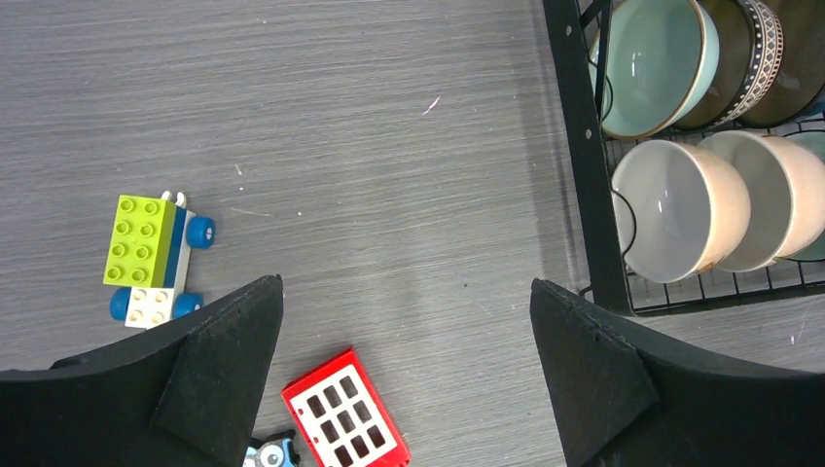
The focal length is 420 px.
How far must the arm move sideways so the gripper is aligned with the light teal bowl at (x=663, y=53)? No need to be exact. Right: 21 cm.
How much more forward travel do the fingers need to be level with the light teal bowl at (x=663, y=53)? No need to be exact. 25 cm.
